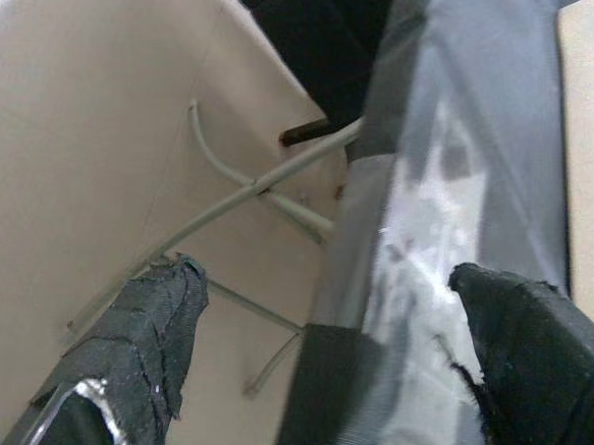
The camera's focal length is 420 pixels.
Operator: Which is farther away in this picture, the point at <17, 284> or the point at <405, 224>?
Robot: the point at <17, 284>
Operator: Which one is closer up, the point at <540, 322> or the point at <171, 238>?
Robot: the point at <540, 322>
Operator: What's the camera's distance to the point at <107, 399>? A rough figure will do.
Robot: 6 cm
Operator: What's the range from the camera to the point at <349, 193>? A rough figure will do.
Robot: 17 cm
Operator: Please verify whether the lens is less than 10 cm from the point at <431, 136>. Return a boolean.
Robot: false
